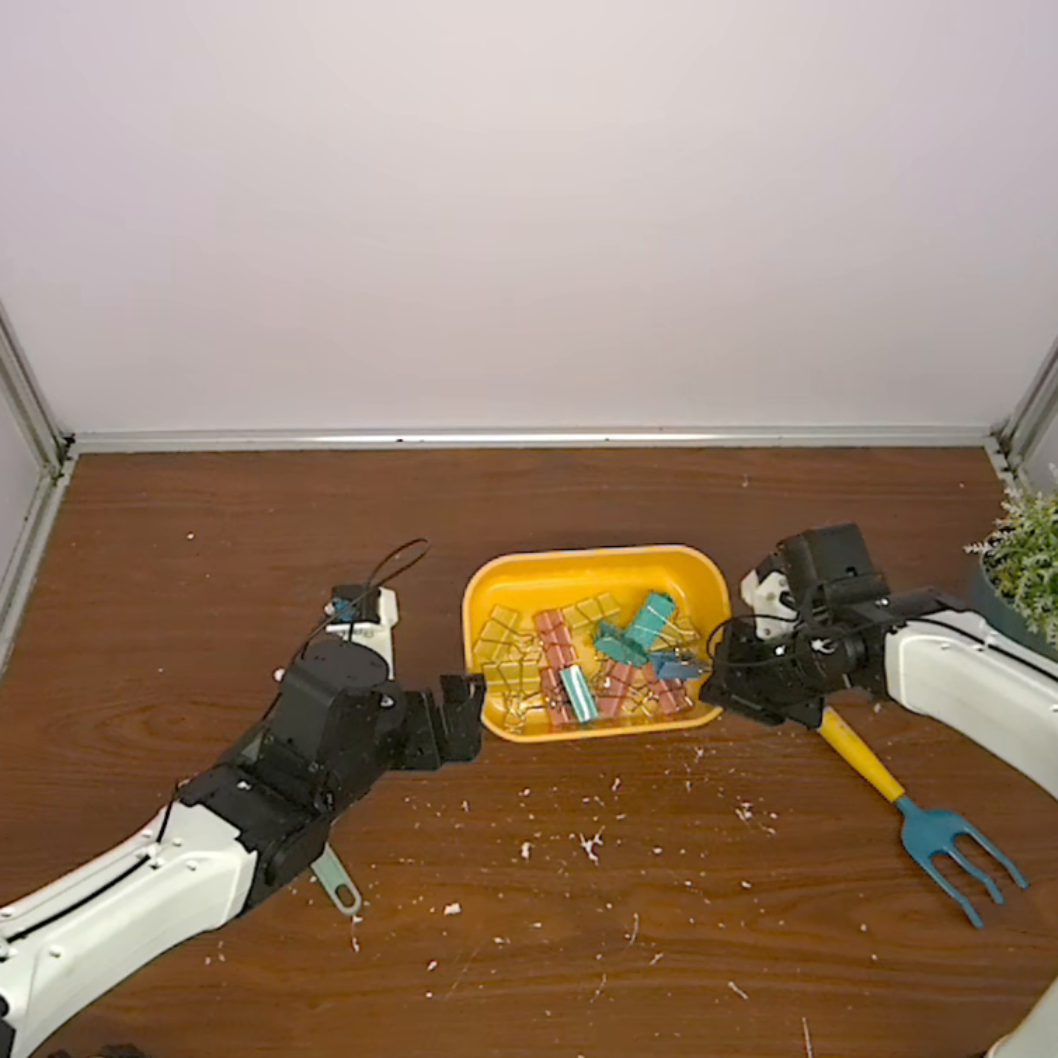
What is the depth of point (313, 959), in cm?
85.3
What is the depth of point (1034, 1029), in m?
0.612
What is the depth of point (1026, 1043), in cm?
62.5
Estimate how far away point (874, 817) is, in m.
0.927
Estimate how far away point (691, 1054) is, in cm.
80.0
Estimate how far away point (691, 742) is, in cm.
98.0
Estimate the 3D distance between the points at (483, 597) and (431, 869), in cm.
24.5
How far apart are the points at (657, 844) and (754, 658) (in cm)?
19.7
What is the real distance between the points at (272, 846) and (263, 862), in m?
0.010
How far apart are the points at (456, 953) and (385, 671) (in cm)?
31.5
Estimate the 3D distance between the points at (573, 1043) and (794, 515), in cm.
63.1
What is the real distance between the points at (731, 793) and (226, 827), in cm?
52.1
